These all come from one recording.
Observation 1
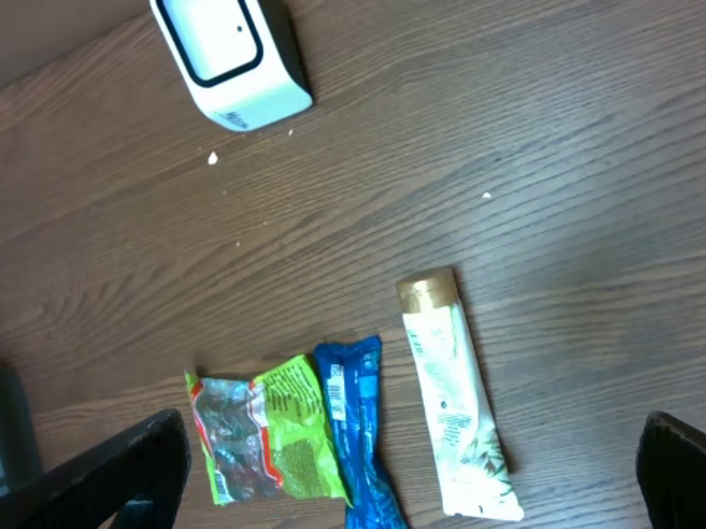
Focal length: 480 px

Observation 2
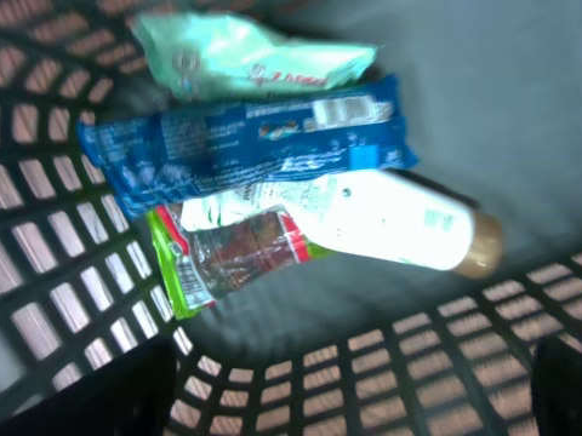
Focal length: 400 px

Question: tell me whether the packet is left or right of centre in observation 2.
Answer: Left

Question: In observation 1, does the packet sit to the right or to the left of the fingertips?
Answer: Right

